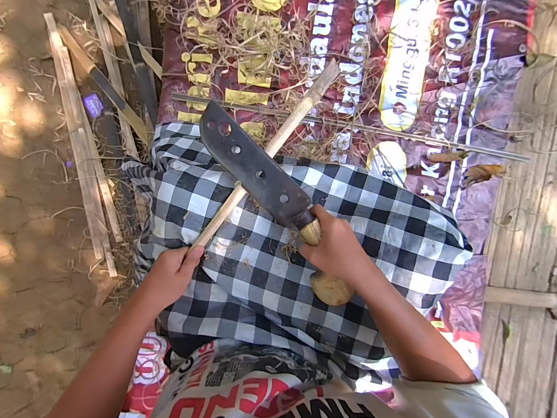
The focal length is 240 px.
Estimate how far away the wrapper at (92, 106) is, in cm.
97.0
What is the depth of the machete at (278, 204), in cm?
39.5
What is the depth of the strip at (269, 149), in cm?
39.6
